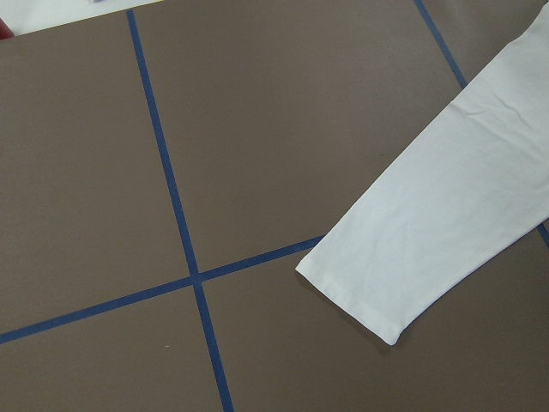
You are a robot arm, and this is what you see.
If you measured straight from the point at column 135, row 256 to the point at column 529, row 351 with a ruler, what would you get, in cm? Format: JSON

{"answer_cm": 44.2}

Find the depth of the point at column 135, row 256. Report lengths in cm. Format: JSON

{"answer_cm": 45.3}

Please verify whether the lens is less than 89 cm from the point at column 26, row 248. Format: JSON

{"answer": true}

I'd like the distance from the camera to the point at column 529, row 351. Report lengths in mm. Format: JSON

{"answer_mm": 422}

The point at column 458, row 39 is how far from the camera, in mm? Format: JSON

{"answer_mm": 553}

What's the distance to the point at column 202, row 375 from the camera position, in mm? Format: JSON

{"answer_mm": 414}

